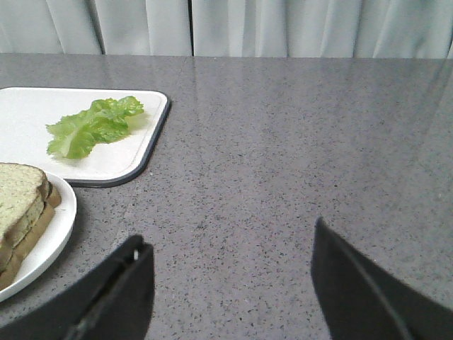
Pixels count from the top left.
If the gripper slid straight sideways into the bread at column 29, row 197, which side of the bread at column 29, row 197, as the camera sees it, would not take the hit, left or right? left
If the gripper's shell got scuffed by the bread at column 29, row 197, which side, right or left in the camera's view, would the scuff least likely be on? right
